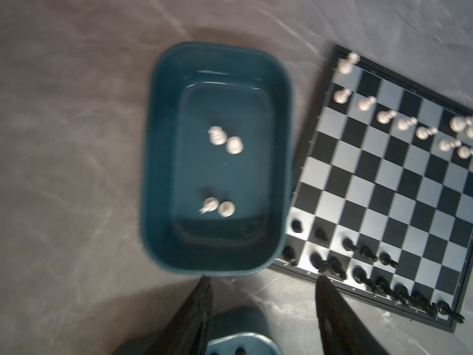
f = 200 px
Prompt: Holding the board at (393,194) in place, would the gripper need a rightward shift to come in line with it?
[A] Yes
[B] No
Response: [A]

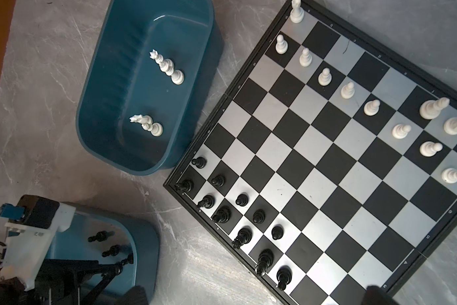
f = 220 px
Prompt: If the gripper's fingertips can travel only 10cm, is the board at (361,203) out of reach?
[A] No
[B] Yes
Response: [B]

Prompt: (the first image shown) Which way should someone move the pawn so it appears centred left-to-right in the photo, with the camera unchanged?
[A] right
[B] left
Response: [B]

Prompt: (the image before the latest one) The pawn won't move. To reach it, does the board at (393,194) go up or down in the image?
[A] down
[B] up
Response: [B]

